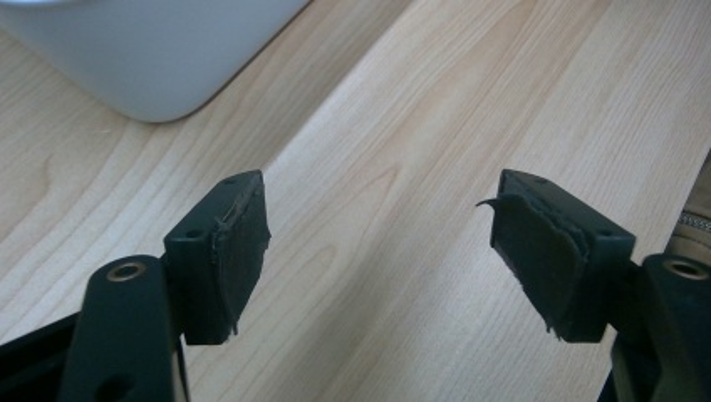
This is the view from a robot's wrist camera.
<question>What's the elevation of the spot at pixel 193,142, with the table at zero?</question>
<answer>Its height is 0.0 cm.</answer>
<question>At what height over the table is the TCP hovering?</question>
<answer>The drop is 6.2 cm.</answer>
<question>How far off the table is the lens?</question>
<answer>It's 16.3 cm up.</answer>
